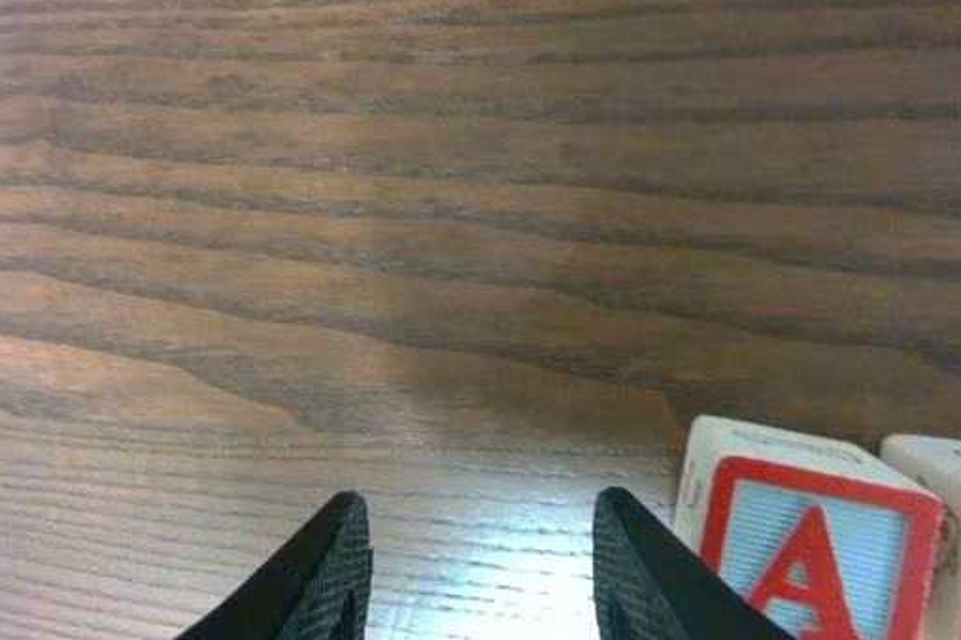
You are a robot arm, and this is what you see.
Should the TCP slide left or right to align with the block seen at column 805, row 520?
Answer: right
